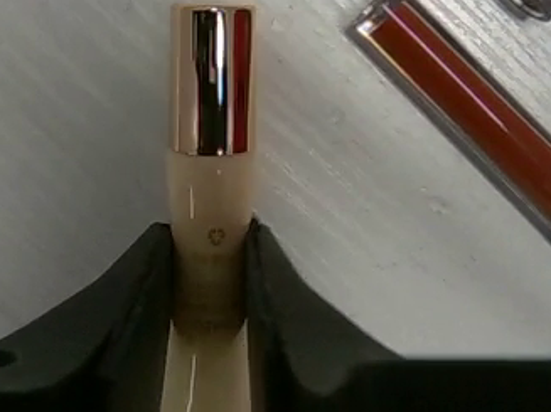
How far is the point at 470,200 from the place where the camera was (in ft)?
0.489

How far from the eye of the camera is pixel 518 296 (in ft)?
0.512

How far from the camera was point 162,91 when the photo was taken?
0.459ft

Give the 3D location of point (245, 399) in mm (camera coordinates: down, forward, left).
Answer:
(43, 149, 7)

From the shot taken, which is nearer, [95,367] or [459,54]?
[95,367]

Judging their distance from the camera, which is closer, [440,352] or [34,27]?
[34,27]

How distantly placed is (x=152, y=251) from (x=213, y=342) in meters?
0.029

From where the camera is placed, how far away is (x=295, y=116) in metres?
0.143

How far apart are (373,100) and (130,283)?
0.220 feet

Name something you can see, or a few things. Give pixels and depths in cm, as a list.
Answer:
- gold cap (213, 115): 13.1 cm

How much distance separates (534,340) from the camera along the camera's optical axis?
0.523ft

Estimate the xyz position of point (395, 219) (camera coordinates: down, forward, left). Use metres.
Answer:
(0.003, 0.150, -0.027)

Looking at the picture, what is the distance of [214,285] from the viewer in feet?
0.460

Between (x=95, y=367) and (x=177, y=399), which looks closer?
(x=95, y=367)

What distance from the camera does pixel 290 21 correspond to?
0.137m

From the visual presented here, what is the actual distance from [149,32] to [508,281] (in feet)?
0.321

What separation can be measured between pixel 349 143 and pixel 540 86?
4.2cm

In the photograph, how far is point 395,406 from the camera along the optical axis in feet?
0.119
